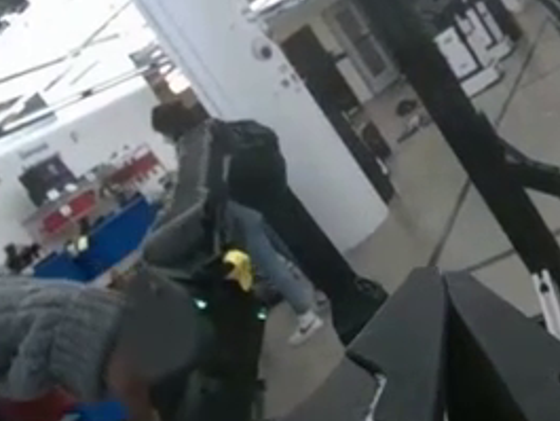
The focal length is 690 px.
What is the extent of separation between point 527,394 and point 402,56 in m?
0.66

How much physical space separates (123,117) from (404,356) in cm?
508.0

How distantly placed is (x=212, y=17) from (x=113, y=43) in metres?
1.04

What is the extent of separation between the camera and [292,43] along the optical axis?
492.5cm

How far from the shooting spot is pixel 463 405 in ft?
0.28

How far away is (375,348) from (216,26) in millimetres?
4666

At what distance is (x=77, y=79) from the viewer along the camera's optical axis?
523.4 centimetres

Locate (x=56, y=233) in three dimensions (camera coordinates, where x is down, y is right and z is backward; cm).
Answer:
(14.5, -144.1, -473.4)

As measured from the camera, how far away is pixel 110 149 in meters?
4.99

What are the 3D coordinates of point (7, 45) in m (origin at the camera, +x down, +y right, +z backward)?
(-1.173, -1.904, -5.088)

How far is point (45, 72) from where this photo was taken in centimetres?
516.9

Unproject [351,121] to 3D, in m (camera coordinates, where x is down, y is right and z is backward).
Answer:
(-0.661, 0.544, -5.065)

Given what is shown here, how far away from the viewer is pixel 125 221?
362.5 centimetres

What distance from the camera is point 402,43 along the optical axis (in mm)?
684

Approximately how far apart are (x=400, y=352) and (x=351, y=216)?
4758 mm

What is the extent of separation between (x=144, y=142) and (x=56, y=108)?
2.403 ft

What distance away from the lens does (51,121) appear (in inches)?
204.99

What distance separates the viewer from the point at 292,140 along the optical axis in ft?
15.47
